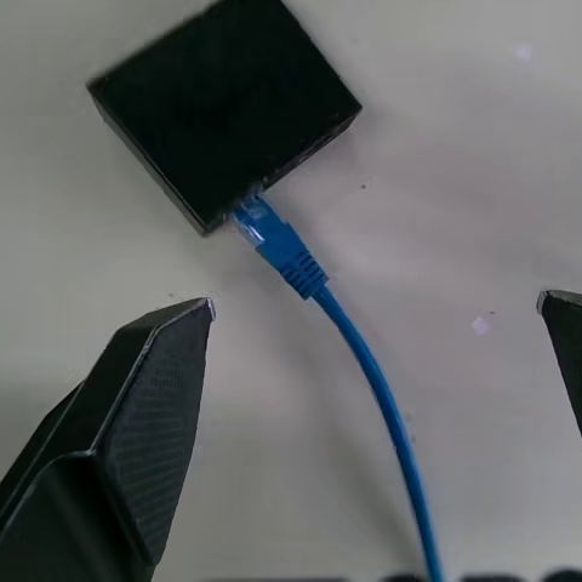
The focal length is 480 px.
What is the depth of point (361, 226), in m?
0.146
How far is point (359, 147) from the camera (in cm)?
14.8
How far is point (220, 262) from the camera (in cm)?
13.7
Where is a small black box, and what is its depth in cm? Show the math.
Position in the image: (234, 97)
Edge pixels: (143, 162), (309, 36)
Apparent size = √((309 − 143)² + (162 − 36)²) = 208 px
True size ≈ 5.7 cm
Depth = focal length × true size ÷ apparent size = 480 × 5.7 ÷ 208 = 13.2 cm
